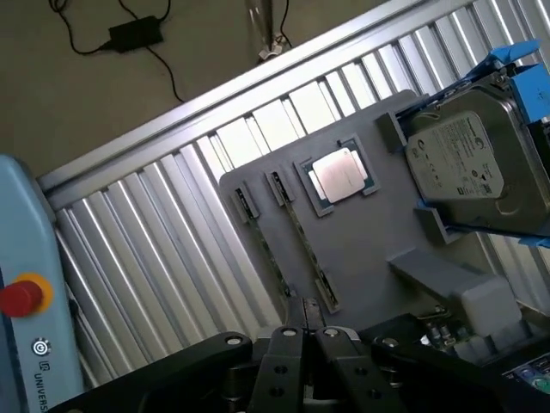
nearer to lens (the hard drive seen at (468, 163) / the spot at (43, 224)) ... The hard drive seen at (468, 163)
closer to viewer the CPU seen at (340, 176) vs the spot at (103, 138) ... The CPU seen at (340, 176)
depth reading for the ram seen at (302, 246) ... 0.328 meters
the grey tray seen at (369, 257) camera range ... 0.328 meters
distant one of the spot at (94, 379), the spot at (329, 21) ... The spot at (329, 21)
